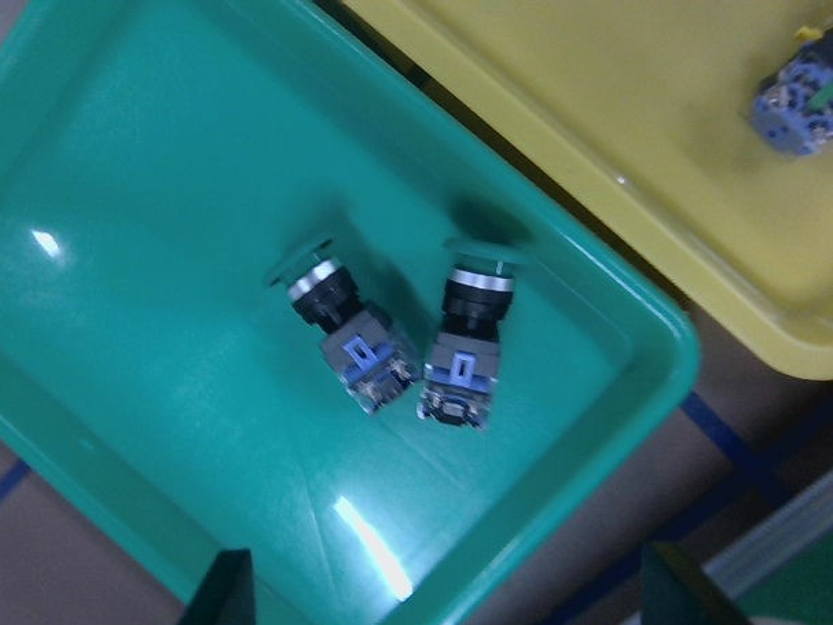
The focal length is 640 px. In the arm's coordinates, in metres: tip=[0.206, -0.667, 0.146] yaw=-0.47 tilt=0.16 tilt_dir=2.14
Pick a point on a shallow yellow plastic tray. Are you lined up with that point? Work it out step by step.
Shallow yellow plastic tray: pixel (623, 95)
Spot straight below the gripper: (465, 442)
Gap right in the picture ~ 0.073 m
Gap up in the picture ~ 0.155 m
Picture right, in the arm's axes = (cos(yaw), sin(yaw)) = (cos(-0.47), sin(-0.47)) = (0.892, -0.453)
Picture up, in the arm's axes = (-sin(yaw), cos(yaw)) = (0.453, 0.892)
Move = gap right * picture right + gap up * picture up = 0.073 * (0.892, -0.453) + 0.155 * (0.453, 0.892) = (0.135, 0.105) m
Target = tip + move = (0.206, -0.667) + (0.135, 0.105) = (0.341, -0.562) m
Length of the move = sqrt(0.135**2 + 0.105**2) = 0.171 m
Lined up (within 0.02 m)? 0.171 >= 0.02, so no
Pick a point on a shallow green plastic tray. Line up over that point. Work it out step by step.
Shallow green plastic tray: pixel (150, 150)
Spot straight below the gripper: (465, 442)
Gap right in the picture ~ -0.145 m
Gap up in the picture ~ 0.143 m
Picture right, in the arm's axes = (cos(yaw), sin(yaw)) = (cos(-0.47), sin(-0.47)) = (0.892, -0.453)
Picture up, in the arm's axes = (-sin(yaw), cos(yaw)) = (0.453, 0.892)
Move = gap right * picture right + gap up * picture up = -0.145 * (0.892, -0.453) + 0.143 * (0.453, 0.892) = (-0.065, 0.193) m
Target = tip + move = (0.206, -0.667) + (-0.065, 0.193) = (0.141, -0.474) m
Length of the move = sqrt((-0.065)**2 + 0.193**2) = 0.204 m
Lined up before the move (within 0.02 m)? 0.204 >= 0.02, so no
